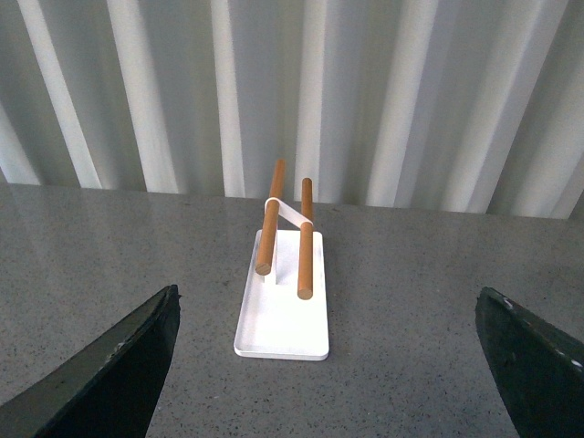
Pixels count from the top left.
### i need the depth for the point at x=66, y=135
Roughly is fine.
approximately 66 centimeters

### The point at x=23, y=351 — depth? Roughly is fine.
approximately 40 centimeters

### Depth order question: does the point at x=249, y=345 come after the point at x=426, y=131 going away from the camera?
nope

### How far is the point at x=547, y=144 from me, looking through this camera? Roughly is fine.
approximately 66 centimeters

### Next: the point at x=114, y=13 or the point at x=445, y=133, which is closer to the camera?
the point at x=114, y=13

